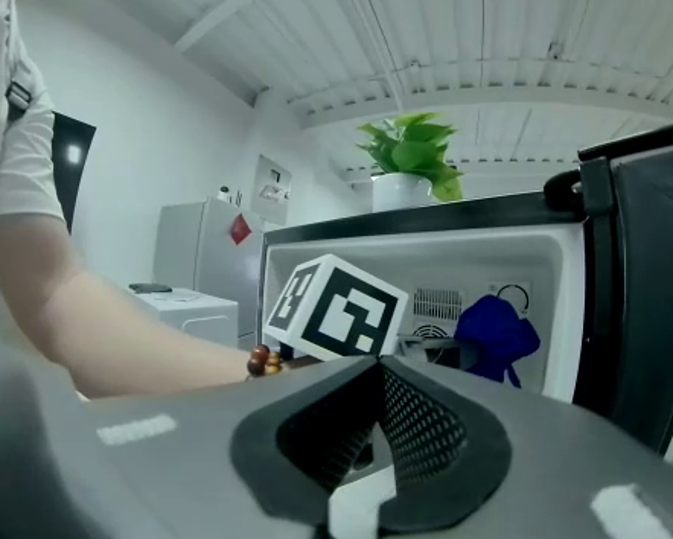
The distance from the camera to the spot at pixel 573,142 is 5.5 ft.
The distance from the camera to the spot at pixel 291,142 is 7.8 ft.
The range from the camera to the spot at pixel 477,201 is 0.4 ft.
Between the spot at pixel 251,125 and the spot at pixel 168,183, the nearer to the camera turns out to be the spot at pixel 168,183.
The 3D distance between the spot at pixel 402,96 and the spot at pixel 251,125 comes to 5.0 ft.
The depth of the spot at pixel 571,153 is 6.2 ft.
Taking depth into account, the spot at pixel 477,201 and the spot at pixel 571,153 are 12.6 ft apart.
